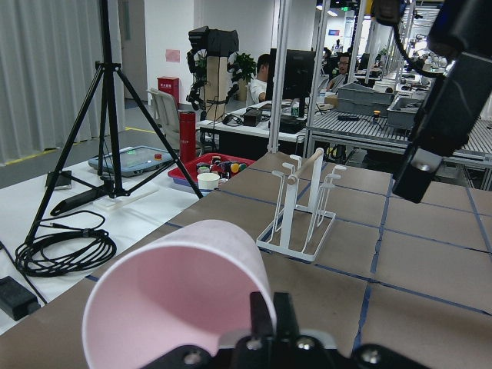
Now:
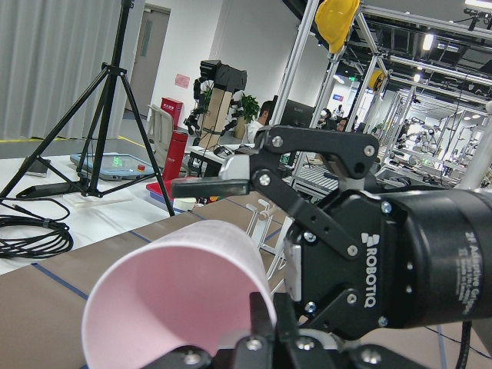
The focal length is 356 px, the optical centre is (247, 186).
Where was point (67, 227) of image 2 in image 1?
[106, 233]
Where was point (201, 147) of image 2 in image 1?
[209, 121]
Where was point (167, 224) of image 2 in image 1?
[199, 207]
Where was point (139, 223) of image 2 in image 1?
[172, 212]
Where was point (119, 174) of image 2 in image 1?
[139, 168]
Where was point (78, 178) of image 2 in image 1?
[102, 182]
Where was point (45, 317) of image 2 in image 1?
hidden
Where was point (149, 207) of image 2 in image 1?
[177, 193]
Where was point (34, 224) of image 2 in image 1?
[75, 236]
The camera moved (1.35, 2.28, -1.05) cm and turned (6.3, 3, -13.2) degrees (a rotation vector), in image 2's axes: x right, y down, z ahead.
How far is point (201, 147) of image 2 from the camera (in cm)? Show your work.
Match in image 1: (209, 121)
Lens distortion: small
With the camera's turn undone = (209, 121) rotated by (-6.3, -3, 13.2) degrees = (202, 151)
Disparity in y = 151 − 147 = 4 px, too small to triangulate
Depth by eye ≈ 228.1 cm
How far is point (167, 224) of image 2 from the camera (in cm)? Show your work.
Match in image 1: (199, 207)
Lens distortion: small
With the camera's turn undone = (199, 207) rotated by (-6.3, -3, 13.2) degrees = (171, 233)
Disparity in y = 233 − 224 = 9 px, too small to triangulate
Depth by eye ≈ 93.8 cm
